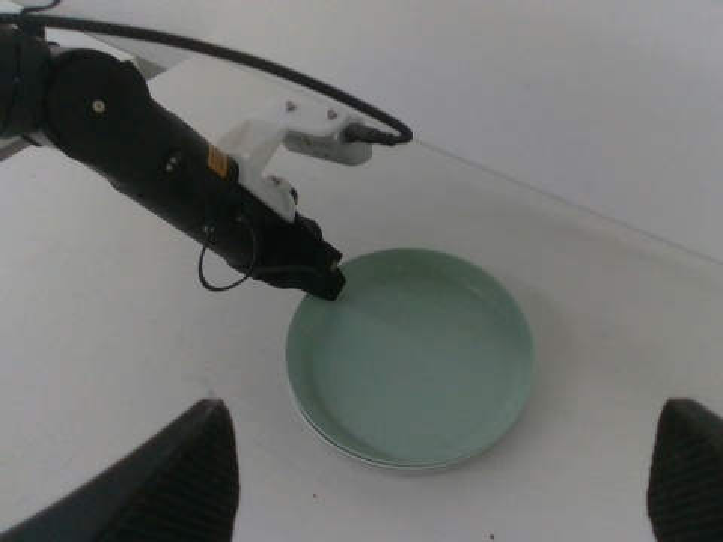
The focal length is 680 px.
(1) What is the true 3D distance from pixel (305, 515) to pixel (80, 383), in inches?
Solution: 8.2 in
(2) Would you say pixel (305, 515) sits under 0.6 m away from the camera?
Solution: Yes
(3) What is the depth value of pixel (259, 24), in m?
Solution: 0.792 m
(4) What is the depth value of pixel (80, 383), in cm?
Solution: 53.9 cm
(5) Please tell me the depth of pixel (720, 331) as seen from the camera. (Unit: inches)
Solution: 21.9 in
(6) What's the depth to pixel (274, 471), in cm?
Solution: 48.5 cm
